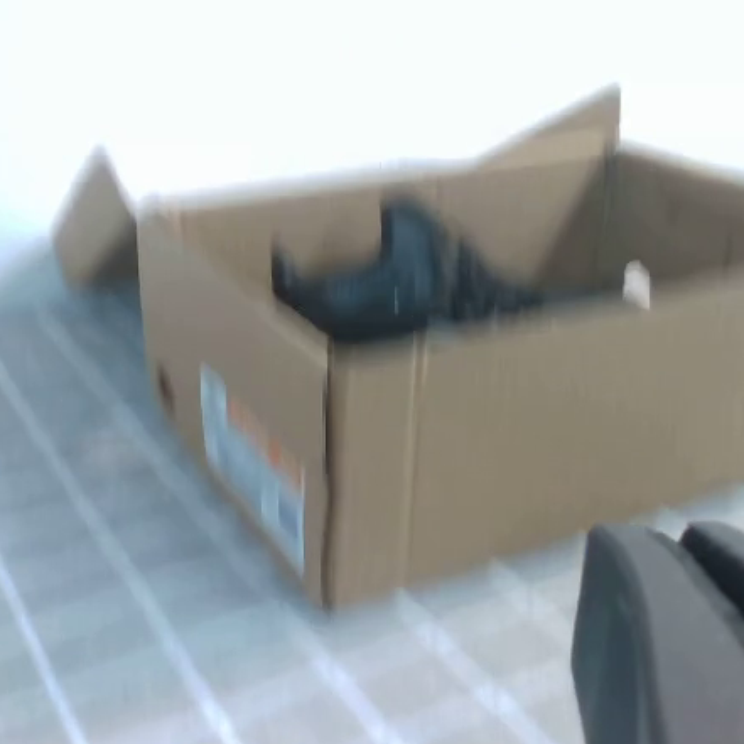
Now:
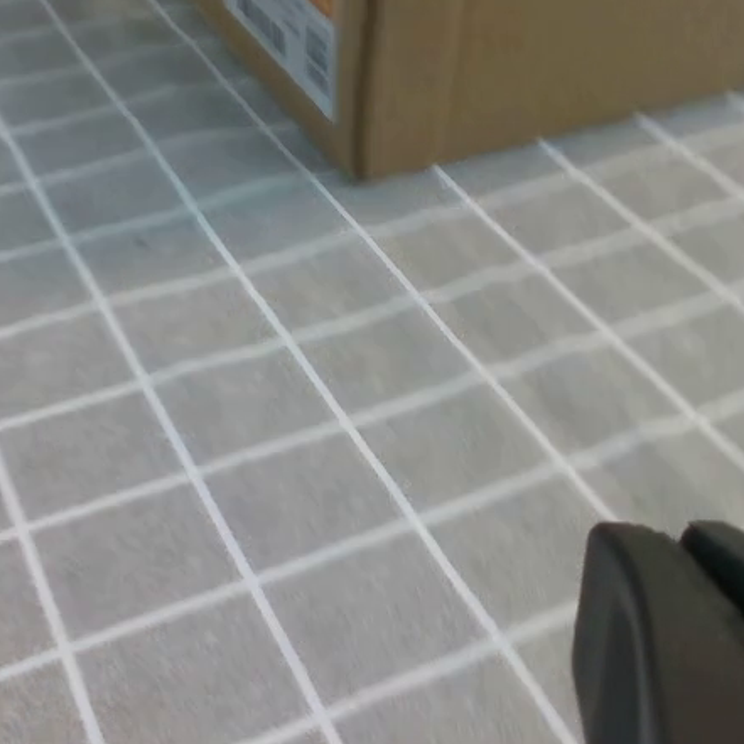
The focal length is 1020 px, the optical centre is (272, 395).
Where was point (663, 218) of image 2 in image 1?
hidden
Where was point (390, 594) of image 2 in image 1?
out of view
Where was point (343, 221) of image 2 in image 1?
[314, 651]
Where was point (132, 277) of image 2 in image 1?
[118, 726]
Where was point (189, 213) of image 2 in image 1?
[171, 653]
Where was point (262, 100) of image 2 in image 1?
[238, 530]
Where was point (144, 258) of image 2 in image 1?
[129, 705]
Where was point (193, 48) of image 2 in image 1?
[177, 483]
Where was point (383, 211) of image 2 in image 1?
[351, 637]
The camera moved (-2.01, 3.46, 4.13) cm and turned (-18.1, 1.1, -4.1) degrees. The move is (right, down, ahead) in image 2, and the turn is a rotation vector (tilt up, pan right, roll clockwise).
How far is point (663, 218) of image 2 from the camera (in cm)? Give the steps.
Same point in image 1: hidden, so can't triangulate
Depth ≈ 37.6 cm
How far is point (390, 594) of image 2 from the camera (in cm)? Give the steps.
Same point in image 1: out of view, so can't triangulate
Depth ≈ 26.3 cm
